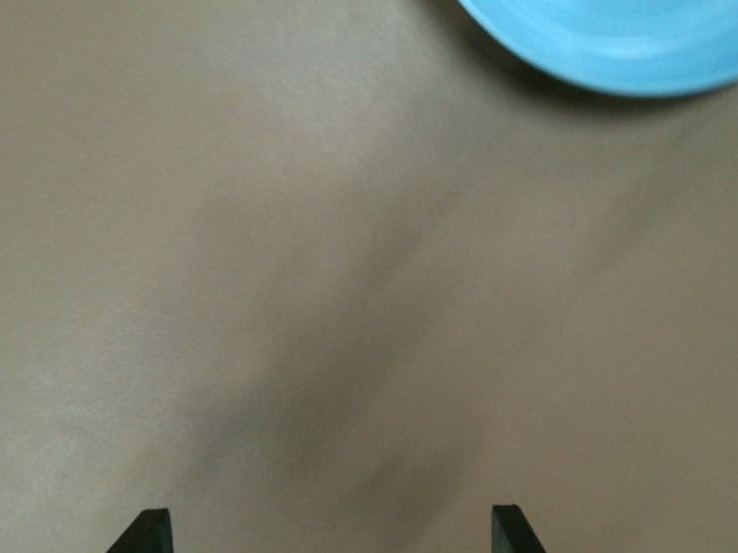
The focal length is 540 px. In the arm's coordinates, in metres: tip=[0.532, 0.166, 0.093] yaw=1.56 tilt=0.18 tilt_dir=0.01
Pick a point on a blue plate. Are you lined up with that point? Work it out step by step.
Blue plate: at (646, 35)
Where the gripper would land: (342, 384)
Offset right in the picture: about 0.120 m
Offset up in the picture: about 0.148 m
Picture right, in the arm's axes = (cos(yaw), sin(yaw)) = (cos(1.56), sin(1.56)) = (0.011, 1.000)
Picture up, in the arm's axes = (-sin(yaw), cos(yaw)) = (-1.000, 0.011)
Move = offset right * picture right + offset up * picture up = 0.120 * (0.011, 1.000) + 0.148 * (-1.000, 0.011) = (-0.147, 0.122) m
Target = tip + move = (0.532, 0.166) + (-0.147, 0.122) = (0.385, 0.288) m
Distance to move = sqrt((-0.147)^2 + 0.122^2) = 0.191 m
Lined up (within 0.02 m)? 0.191 >= 0.02, so no
